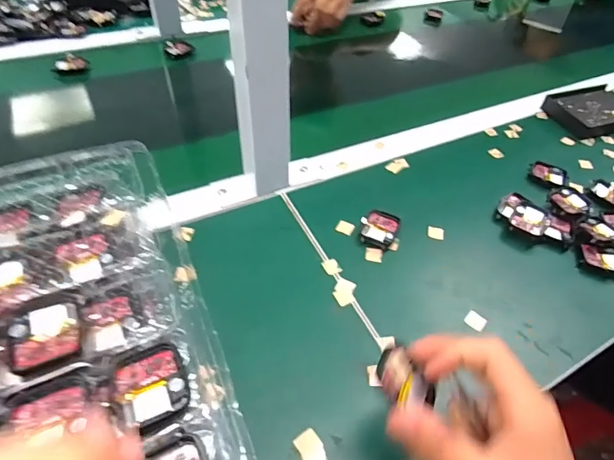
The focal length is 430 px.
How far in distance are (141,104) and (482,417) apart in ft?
2.592

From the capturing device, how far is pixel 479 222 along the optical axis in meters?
0.459

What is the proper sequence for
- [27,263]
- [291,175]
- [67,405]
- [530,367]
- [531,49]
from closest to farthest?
1. [67,405]
2. [27,263]
3. [530,367]
4. [291,175]
5. [531,49]

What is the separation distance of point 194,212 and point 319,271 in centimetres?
15.2

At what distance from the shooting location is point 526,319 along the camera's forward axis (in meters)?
0.381

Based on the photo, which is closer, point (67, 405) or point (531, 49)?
point (67, 405)

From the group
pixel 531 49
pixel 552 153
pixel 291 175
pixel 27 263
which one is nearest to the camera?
pixel 27 263

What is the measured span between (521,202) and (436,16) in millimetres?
596

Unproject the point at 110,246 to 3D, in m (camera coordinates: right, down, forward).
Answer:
(-0.140, 0.011, 0.326)

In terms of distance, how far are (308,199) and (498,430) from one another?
0.994 ft

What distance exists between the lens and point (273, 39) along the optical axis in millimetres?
355

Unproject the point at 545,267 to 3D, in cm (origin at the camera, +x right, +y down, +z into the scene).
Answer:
(24.5, 3.9, 42.1)

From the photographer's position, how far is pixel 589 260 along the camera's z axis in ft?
1.396

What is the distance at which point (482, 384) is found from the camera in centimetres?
24.3

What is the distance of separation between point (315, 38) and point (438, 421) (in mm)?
707

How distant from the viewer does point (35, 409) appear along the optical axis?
0.802 ft

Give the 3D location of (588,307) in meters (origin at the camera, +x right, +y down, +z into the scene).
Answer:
(0.274, 0.076, 0.399)

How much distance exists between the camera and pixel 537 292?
403 millimetres

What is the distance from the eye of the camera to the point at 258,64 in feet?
1.205

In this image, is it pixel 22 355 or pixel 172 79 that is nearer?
pixel 22 355

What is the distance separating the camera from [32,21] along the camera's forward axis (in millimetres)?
727

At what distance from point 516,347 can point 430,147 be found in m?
0.278

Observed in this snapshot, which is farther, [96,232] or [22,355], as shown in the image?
[96,232]
